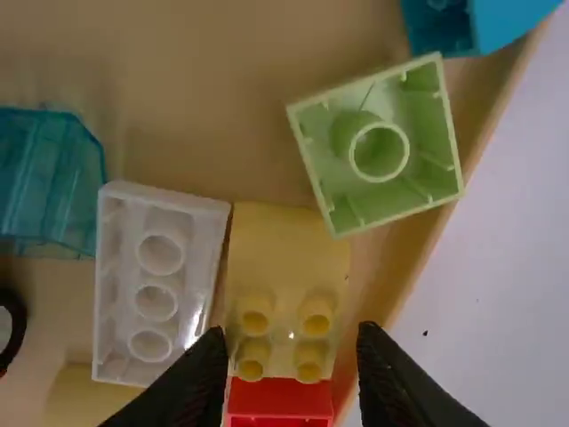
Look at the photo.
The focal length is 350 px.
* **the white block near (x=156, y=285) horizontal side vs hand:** left
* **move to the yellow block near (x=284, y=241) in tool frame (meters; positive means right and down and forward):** -0.002, -0.030, +0.004
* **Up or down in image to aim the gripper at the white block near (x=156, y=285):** up
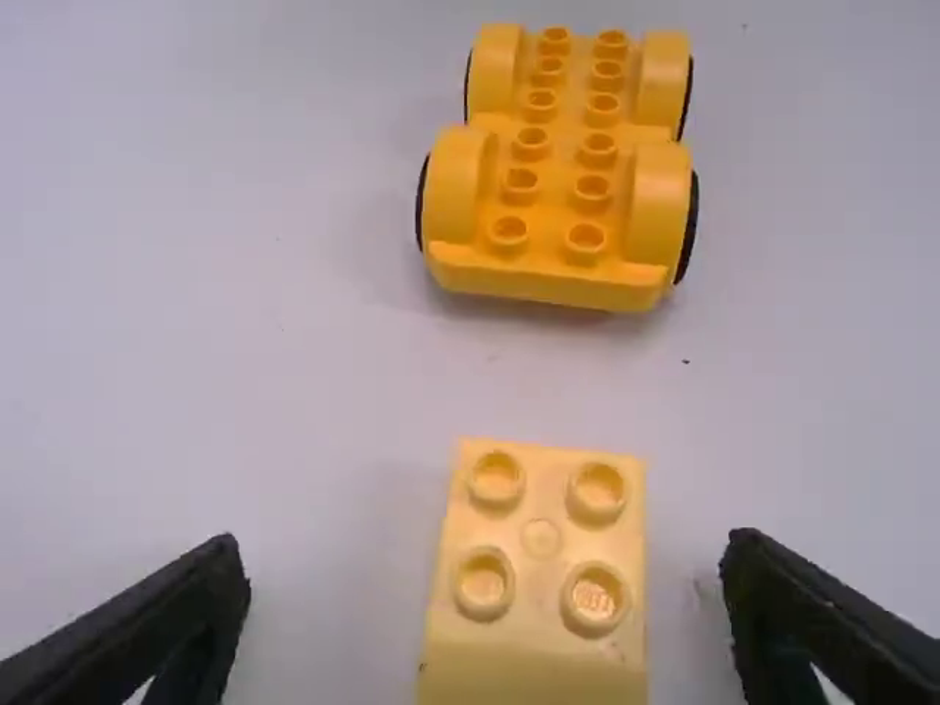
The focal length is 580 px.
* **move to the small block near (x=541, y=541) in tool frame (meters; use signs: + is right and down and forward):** +0.008, -0.009, -0.004
